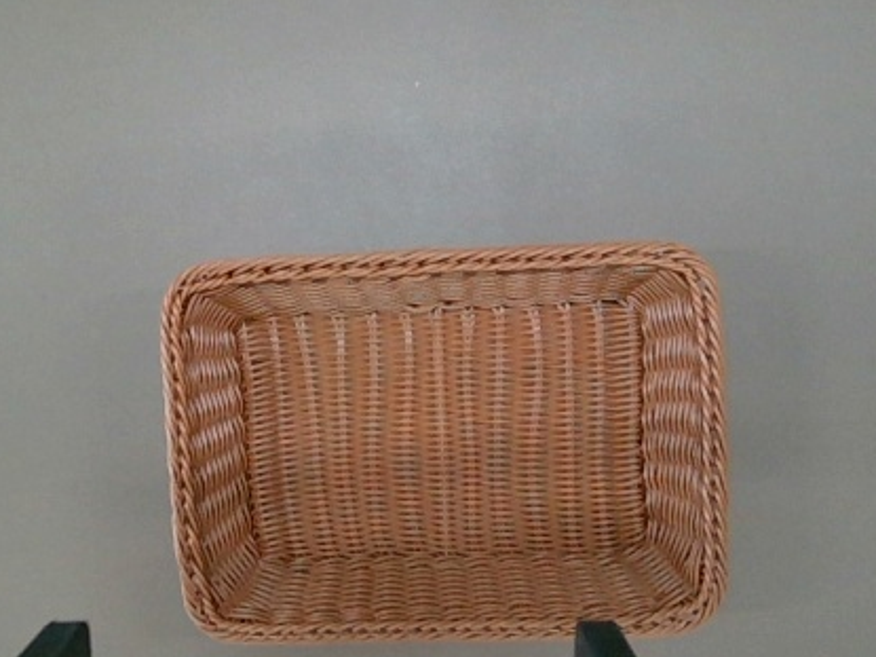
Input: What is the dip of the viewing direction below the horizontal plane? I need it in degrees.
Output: 86
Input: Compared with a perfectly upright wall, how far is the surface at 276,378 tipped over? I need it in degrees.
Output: 90
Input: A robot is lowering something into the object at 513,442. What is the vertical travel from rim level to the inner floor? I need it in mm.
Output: 63
